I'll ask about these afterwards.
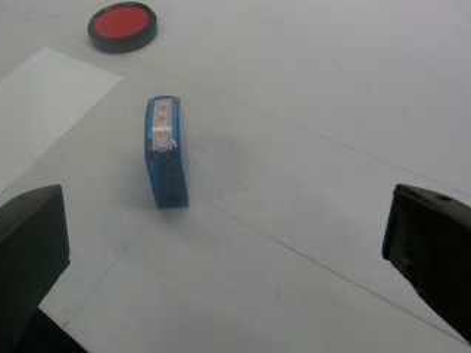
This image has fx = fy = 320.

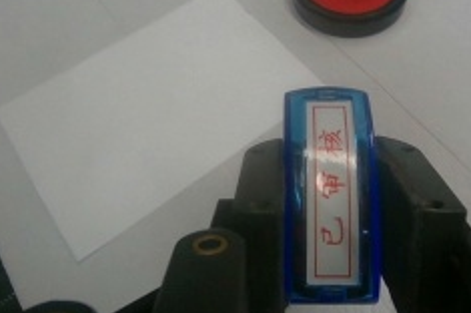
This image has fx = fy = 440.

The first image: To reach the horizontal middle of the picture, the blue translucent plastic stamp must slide right.
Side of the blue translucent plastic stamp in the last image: right.
